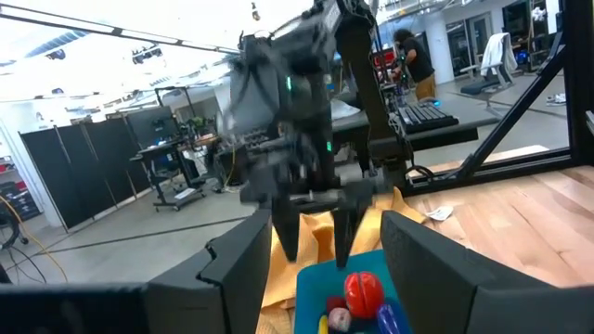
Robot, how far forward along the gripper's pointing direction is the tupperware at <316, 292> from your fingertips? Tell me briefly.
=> 218 millimeters from the fingertips.
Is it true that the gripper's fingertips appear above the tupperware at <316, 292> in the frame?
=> Yes.
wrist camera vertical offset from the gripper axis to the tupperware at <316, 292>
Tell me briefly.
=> Target offset 232 millimeters down.
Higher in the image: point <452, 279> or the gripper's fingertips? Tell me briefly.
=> The gripper's fingertips are higher in the image.
